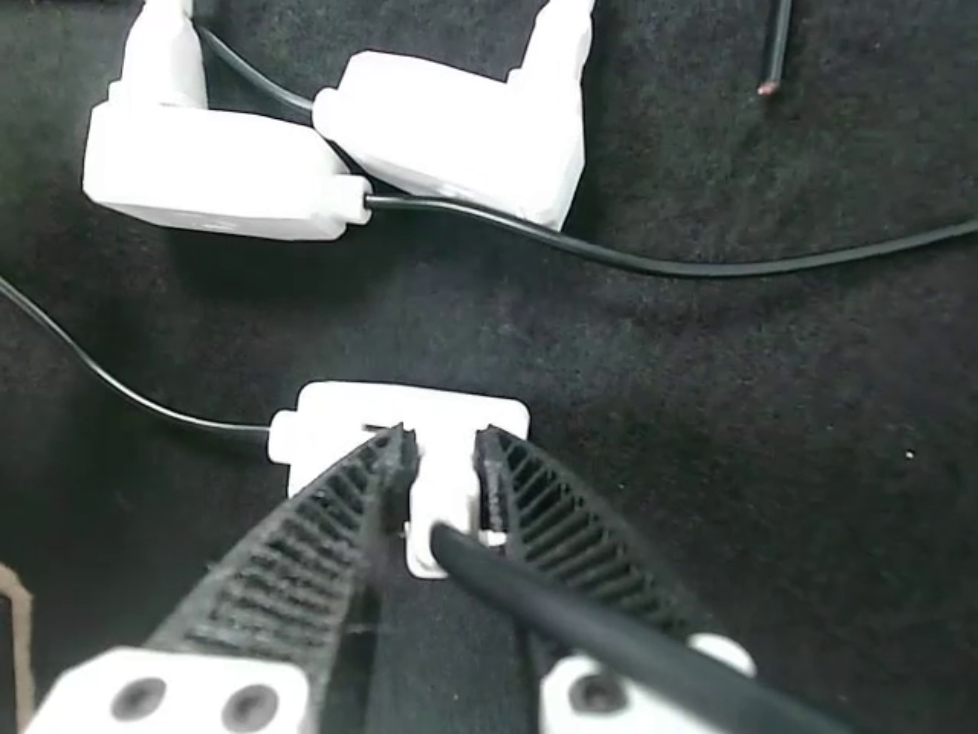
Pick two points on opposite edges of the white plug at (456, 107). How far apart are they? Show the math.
Real size ≈ 5.3 cm
Endpoints: (317, 99), (581, 115)
Size in the image = √((581 − 317)² + (115 − 99)²) = 264 px
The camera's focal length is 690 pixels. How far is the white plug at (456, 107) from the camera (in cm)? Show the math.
Distance from the camera = focal length × real size ÷ size in the image = 690 × 5.3 ÷ 264 = 13.9 cm
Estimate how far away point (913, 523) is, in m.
0.144
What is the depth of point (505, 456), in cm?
12.2
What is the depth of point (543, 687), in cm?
7.6
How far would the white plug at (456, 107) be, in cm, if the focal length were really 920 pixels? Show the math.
Distance from the camera = focal length × real size ÷ size in the image = 920 × 5.3 ÷ 264 = 18.5 cm
